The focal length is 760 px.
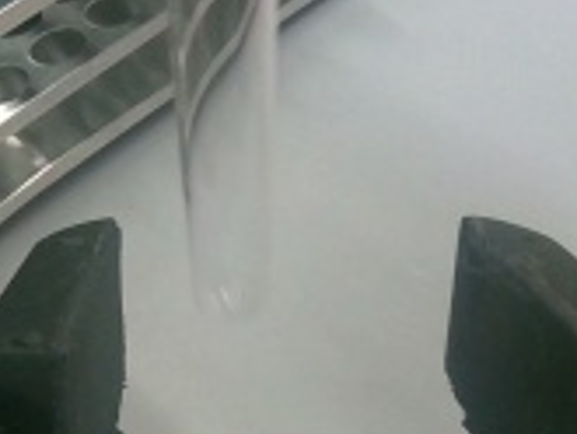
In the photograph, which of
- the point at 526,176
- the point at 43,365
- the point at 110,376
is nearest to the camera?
the point at 43,365

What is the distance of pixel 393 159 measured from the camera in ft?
0.846

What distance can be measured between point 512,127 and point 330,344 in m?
0.104

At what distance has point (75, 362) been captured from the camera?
0.251 ft

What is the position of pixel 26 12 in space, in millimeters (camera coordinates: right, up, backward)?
(-72, 56, -209)

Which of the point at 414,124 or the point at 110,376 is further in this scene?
the point at 414,124

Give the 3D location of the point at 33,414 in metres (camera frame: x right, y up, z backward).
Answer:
(-0.026, -0.020, -0.073)

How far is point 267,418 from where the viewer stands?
0.198m

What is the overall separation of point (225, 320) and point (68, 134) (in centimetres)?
8.4

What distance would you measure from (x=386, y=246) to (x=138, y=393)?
3.40 inches

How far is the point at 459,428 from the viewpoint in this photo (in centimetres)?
19.3

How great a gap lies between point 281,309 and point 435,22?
0.144 meters

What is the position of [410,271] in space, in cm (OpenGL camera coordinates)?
(3.6, -1.6, -22.7)

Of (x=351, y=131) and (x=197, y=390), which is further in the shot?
(x=351, y=131)

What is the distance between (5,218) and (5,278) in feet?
0.063

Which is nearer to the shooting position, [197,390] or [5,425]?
[5,425]

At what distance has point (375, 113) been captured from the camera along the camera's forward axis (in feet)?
0.895

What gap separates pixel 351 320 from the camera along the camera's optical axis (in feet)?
0.712

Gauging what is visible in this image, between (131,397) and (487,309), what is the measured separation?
13.5 centimetres

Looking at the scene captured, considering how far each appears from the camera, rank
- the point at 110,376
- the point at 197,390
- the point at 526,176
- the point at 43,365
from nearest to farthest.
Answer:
the point at 43,365
the point at 110,376
the point at 197,390
the point at 526,176

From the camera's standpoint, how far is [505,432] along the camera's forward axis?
0.092 m

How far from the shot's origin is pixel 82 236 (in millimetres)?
100

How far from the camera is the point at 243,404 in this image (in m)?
0.201
